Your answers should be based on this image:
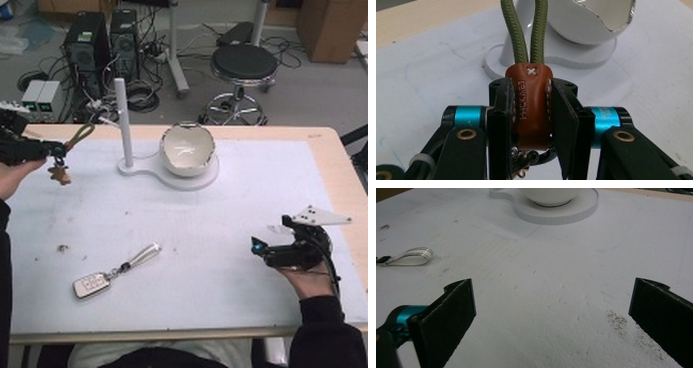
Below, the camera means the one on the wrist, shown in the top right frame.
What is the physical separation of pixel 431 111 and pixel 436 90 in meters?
0.029

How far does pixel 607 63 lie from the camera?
38.4 cm

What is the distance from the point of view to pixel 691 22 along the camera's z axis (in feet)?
1.762

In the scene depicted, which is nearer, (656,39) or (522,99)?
(522,99)

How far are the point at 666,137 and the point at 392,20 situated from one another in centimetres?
42.8

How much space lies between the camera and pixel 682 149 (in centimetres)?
33.8

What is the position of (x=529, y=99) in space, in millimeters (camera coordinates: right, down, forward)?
(-2, 3, 90)

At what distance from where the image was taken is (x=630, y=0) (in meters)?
0.353

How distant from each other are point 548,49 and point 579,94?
7.8cm

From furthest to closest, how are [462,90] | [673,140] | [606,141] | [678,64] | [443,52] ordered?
[678,64]
[673,140]
[443,52]
[462,90]
[606,141]

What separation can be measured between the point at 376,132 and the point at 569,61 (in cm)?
26.0

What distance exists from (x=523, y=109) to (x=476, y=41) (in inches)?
10.29

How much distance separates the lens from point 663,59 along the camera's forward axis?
0.434 metres

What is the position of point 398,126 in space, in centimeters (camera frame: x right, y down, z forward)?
(-14.4, 3.8, 23.2)

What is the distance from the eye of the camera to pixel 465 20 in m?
0.341

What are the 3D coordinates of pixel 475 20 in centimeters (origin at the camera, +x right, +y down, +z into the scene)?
(-9.1, -10.6, 34.7)

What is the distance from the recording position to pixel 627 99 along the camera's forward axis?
35.5cm

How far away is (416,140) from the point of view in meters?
0.231

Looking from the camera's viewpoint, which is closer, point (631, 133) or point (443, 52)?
point (631, 133)

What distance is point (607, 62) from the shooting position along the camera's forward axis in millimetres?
385

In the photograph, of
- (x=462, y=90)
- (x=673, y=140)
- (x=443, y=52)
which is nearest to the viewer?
(x=462, y=90)

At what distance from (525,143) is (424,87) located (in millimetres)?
220

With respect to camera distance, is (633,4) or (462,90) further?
(633,4)
